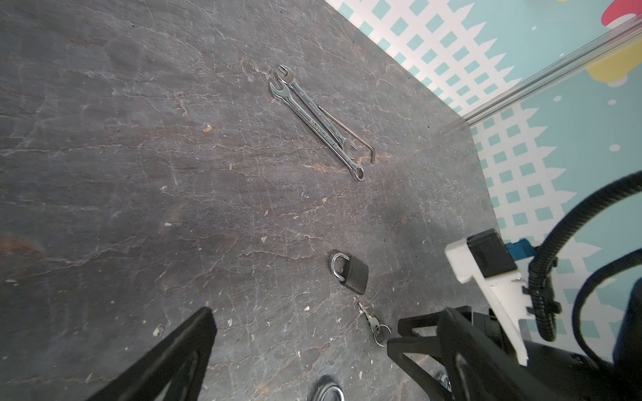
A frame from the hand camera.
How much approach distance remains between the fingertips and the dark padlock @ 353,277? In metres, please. 0.124 meters
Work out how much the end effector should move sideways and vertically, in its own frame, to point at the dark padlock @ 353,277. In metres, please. Right 0.034 meters and down 0.105 meters
